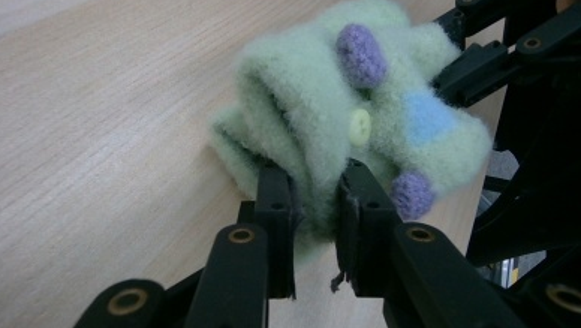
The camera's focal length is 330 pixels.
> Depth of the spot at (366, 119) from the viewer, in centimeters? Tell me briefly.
The estimated depth of the spot at (366, 119) from the camera is 9.9cm.
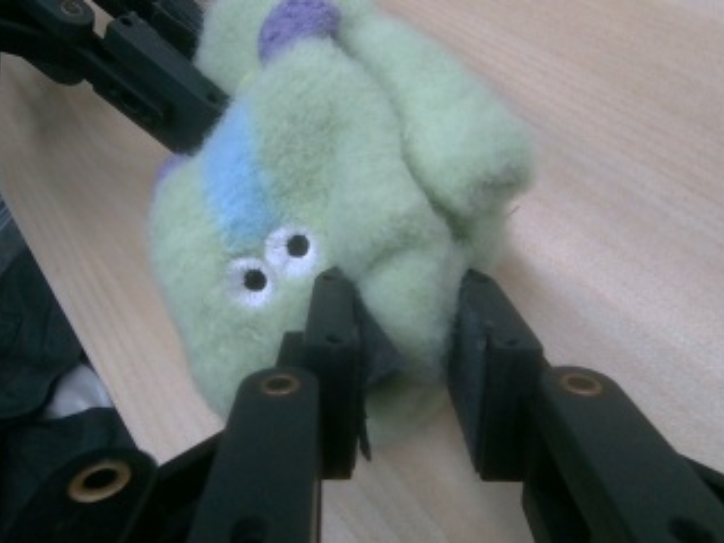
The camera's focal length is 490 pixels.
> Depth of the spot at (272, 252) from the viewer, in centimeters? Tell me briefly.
The estimated depth of the spot at (272, 252) from the camera is 10.2cm.
